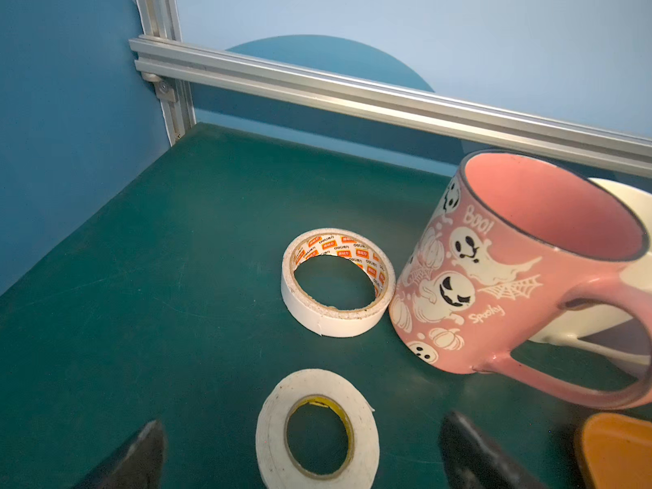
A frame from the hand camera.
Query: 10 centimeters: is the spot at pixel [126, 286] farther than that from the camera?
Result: yes
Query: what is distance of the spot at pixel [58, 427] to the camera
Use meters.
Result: 0.134 meters
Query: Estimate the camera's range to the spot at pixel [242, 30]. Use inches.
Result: 13.9 inches
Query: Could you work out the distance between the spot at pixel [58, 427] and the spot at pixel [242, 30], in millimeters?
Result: 412 millimeters
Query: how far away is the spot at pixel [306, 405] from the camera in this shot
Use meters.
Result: 0.170 meters
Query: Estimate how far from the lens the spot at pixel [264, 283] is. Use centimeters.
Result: 23.1 centimeters
